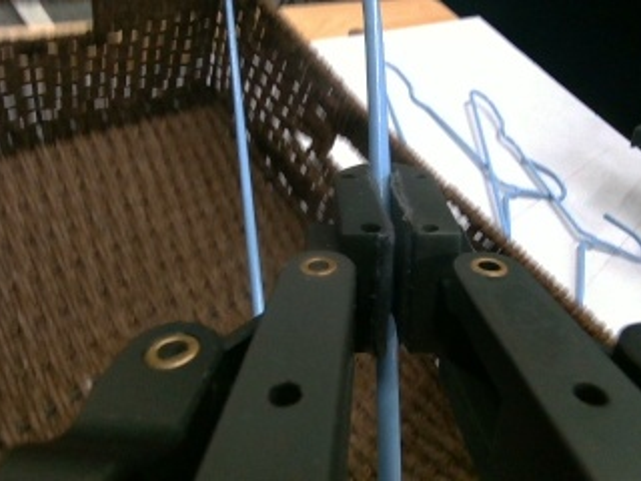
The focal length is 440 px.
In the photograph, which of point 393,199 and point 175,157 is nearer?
point 393,199

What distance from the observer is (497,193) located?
1.408ft

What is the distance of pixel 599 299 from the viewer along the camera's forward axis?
383mm

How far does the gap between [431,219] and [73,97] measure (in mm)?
312

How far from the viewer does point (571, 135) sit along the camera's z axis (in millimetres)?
562

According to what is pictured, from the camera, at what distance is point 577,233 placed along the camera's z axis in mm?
435

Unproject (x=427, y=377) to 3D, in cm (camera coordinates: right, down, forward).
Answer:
(7.1, 9.1, 28.3)

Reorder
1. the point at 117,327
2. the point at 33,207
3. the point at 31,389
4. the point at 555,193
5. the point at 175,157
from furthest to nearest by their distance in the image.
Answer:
the point at 555,193
the point at 175,157
the point at 33,207
the point at 117,327
the point at 31,389

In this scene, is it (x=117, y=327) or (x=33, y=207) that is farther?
(x=33, y=207)

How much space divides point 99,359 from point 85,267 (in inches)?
2.30

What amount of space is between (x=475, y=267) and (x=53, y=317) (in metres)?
0.24

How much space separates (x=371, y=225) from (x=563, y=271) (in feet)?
1.23

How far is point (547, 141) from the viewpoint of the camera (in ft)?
1.74

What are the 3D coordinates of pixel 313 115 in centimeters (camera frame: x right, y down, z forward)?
(-0.4, -8.2, 28.6)

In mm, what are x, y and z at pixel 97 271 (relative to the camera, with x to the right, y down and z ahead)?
(-132, 18, 265)

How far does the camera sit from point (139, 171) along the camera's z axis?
31.4cm

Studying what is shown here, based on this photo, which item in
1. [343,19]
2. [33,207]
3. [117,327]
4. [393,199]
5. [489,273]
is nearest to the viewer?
[489,273]

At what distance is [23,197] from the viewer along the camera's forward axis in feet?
0.91

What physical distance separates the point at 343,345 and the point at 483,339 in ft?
0.07

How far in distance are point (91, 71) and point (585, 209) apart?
488 millimetres

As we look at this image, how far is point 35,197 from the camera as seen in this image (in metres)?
0.28

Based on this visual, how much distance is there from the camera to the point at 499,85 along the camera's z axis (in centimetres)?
58.5

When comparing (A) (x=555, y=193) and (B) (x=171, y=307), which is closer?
(B) (x=171, y=307)
